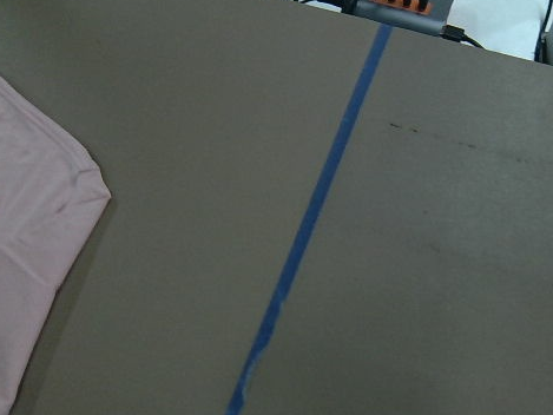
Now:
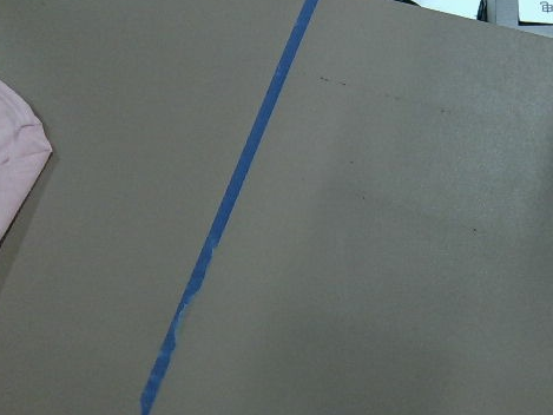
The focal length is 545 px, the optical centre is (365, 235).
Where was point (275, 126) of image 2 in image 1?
[343, 174]
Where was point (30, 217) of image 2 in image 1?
[88, 266]
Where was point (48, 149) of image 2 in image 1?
[107, 195]
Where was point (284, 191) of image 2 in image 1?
[355, 242]
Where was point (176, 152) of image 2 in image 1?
[241, 200]
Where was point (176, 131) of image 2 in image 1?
[240, 177]
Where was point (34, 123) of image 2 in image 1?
[92, 168]
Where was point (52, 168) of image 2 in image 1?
[111, 214]
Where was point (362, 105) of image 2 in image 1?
[434, 153]
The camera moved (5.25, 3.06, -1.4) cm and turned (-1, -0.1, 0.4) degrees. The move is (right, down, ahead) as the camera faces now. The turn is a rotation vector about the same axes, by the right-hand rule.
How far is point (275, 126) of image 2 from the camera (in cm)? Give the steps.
In image 1: (343, 174)
Lens distortion: small
Corrected for the turn = (343, 174) rotated by (1, 0.1, -0.4) degrees = (343, 165)
Parallax in x = 343 - 275 = 68 px
Pixels from centre = 343 - 365 = -22 px
Depth = (focal length × move right - pixels from centre × move ahead) / parallax = (545 × 5.25 - (-22) × (-1.4)) / 68 = (2861.25 - 30.8) / 68 = 2830.45 / 68 = 41.6 cm
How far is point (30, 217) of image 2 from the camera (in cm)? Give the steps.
In image 1: (88, 266)
Lens distortion: small
Corrected for the turn = (88, 266) rotated by (1, 0.1, -0.4) degrees = (90, 258)
Parallax in x = 90 - 30 = 60 px
Pixels from centre = 90 - 365 = -275 px
Depth = (focal length × move right - pixels from centre × move ahead) / parallax = (545 × 5.25 - (-275) × (-1.4)) / 60 = (2861.25 - 385) / 60 = 2476.25 / 60 = 41.3 cm
